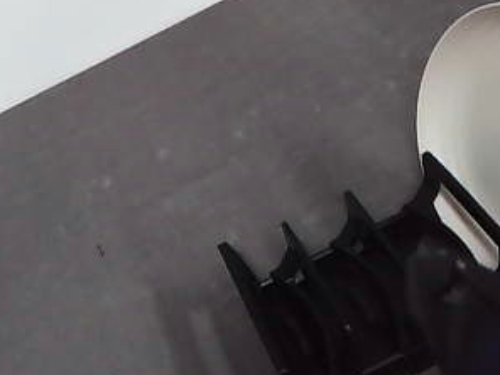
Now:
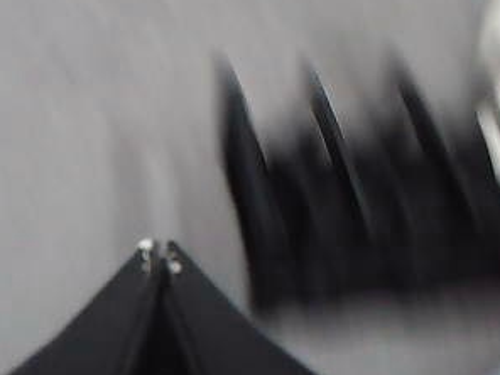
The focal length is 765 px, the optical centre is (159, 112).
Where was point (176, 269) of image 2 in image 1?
on the gripper
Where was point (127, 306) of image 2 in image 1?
on the gripper
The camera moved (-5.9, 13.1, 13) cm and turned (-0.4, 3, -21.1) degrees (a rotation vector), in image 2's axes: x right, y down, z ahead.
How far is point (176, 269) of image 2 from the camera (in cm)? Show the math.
In image 1: it moves with the camera, so can't triangulate
Depth ~ 11.8 cm
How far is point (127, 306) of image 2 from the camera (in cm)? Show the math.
In image 1: it moves with the camera, so can't triangulate
Depth ~ 10.4 cm
